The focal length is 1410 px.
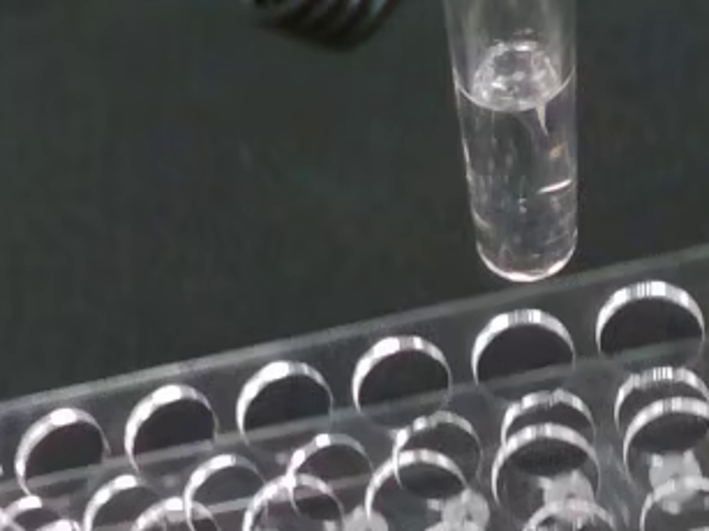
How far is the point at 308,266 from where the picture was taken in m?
0.381

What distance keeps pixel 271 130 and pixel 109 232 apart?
0.182ft

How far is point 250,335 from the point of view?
0.374 meters

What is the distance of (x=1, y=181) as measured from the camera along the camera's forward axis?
1.396ft

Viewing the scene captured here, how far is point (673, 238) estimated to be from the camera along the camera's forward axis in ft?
1.173

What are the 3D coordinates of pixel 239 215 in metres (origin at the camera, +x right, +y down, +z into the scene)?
(-0.033, -0.014, 0.396)

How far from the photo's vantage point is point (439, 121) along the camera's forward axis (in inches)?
15.55

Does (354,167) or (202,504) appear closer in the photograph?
(202,504)

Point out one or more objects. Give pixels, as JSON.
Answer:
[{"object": "test tube", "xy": [518, 146]}]

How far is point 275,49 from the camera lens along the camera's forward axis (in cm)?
42.6

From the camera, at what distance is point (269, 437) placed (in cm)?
34.7

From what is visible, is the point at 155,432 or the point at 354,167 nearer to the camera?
the point at 155,432

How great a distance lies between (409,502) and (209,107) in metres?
0.146

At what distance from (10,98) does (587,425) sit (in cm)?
21.7

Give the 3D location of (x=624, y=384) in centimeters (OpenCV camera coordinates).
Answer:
(6.3, 2.8, 33.4)

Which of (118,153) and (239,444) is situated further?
(118,153)

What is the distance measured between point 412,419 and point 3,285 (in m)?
0.134

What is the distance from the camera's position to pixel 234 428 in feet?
1.149
